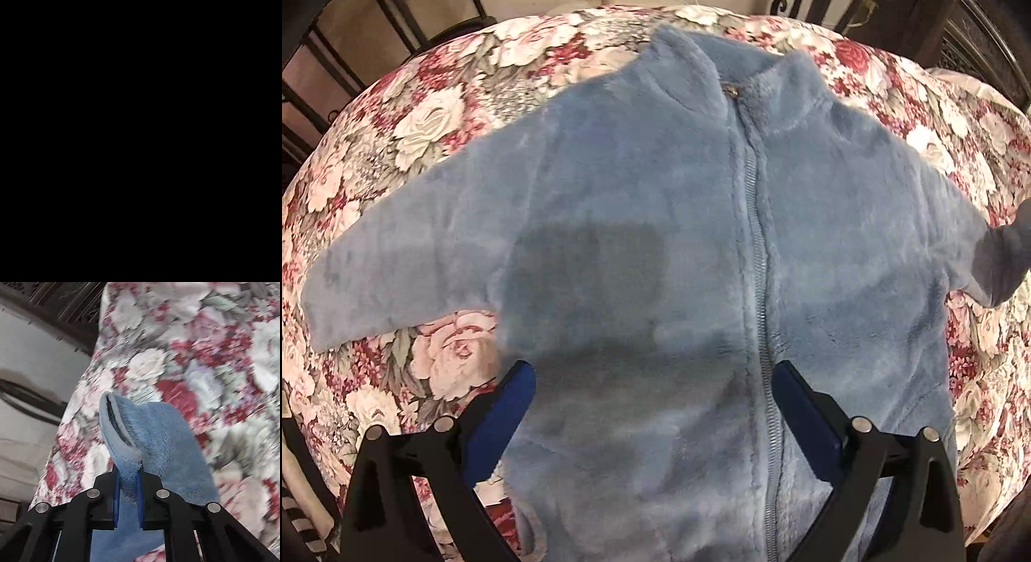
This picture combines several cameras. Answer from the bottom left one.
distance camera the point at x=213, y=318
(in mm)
Around 200 millimeters.
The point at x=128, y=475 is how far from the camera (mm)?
Around 109 millimeters.
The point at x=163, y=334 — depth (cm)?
Around 27.5 centimeters.
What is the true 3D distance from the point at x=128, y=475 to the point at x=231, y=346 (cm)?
Around 21.5 centimeters.
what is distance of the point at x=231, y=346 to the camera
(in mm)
Around 195 millimeters.
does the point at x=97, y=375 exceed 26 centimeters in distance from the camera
Yes.
